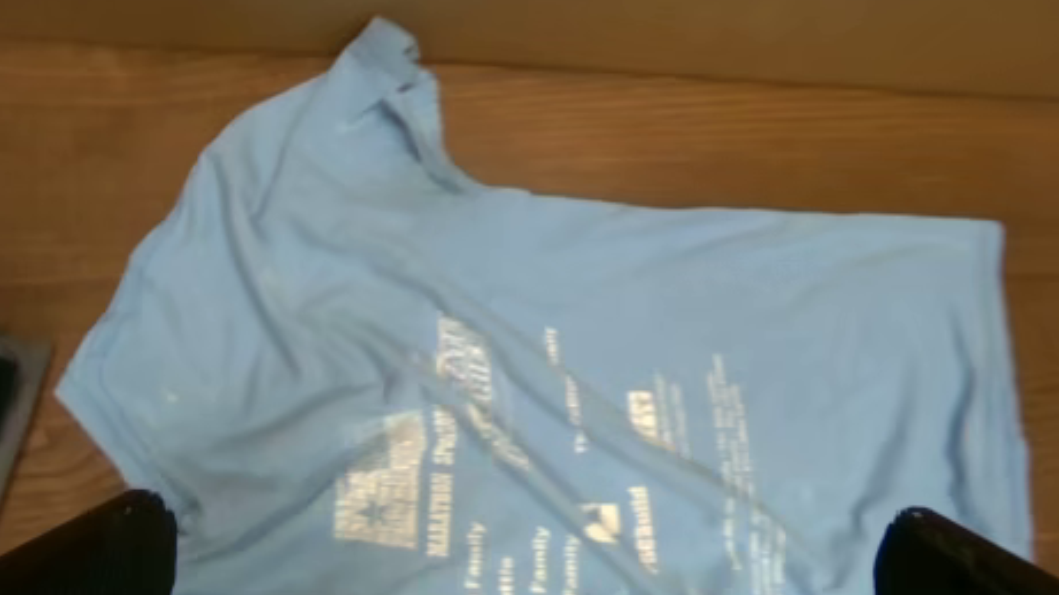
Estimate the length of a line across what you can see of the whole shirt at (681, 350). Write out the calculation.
Physical size ≈ 66.7 cm
Opposite edges: (79, 350), (1011, 350)
Size in the image = 1011 - 79 = 932 px
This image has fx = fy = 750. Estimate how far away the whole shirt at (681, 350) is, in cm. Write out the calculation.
Distance = focal length × physical size / size in the image = 750 × 66.7 / 932 = 53.7 cm
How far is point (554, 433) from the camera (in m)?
0.487
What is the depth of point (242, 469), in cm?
43.4
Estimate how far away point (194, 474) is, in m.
0.426
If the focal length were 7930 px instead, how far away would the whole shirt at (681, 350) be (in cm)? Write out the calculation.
Distance = focal length × physical size / size in the image = 7930 × 66.7 / 932 = 567.5 cm
